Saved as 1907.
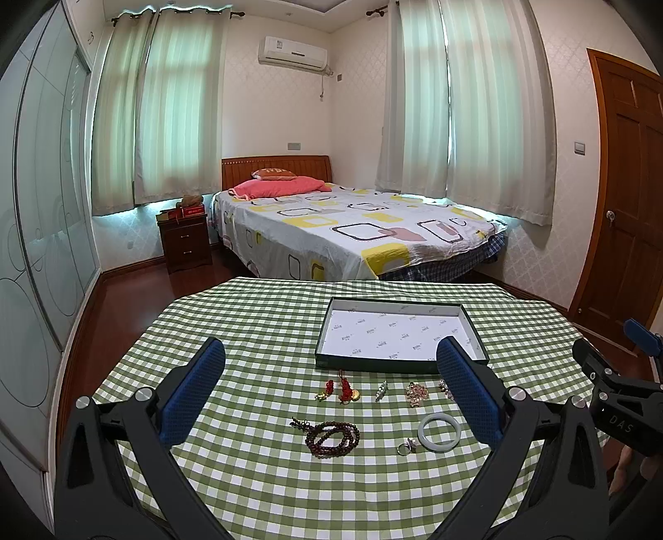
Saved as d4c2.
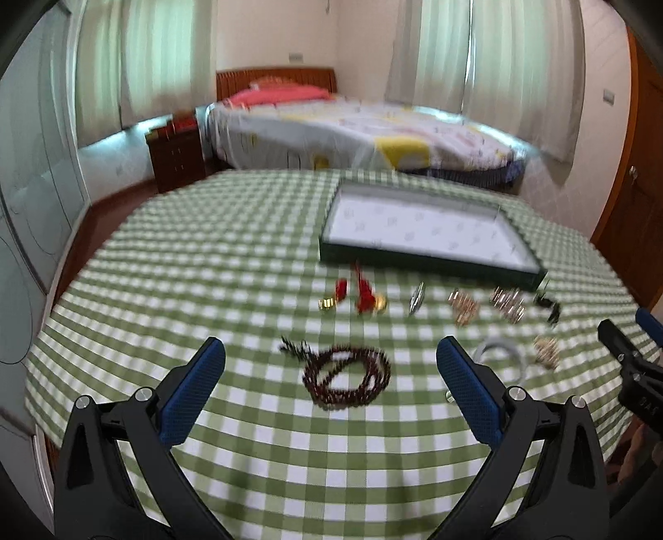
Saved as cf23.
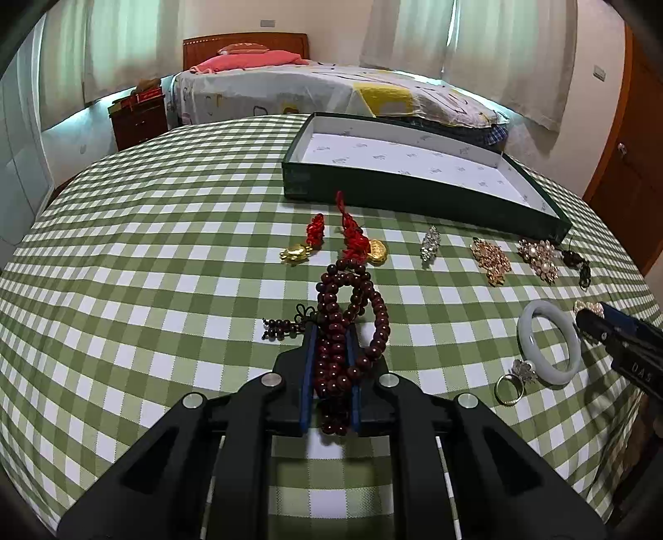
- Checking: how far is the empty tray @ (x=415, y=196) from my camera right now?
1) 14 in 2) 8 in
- 2
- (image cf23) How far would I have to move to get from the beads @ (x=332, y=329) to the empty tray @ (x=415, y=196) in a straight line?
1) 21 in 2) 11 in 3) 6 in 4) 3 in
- 3
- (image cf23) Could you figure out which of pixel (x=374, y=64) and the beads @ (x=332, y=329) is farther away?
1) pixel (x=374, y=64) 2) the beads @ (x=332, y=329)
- 1
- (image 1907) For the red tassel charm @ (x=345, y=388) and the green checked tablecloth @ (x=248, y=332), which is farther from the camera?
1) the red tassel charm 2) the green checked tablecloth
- 2
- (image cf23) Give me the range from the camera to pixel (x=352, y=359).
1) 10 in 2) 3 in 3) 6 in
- 2
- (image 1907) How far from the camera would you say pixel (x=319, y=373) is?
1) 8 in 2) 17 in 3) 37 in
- 2
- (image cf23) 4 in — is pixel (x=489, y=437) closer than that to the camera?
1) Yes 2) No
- 1
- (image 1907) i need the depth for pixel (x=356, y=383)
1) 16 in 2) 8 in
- 1
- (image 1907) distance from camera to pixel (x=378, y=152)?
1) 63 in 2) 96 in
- 2
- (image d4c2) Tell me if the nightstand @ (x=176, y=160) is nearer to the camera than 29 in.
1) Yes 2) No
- 2
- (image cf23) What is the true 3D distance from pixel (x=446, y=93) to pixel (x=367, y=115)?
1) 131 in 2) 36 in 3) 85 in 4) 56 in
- 2
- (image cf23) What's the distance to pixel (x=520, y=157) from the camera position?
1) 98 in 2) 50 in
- 2
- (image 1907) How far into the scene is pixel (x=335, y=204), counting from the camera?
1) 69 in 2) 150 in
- 1
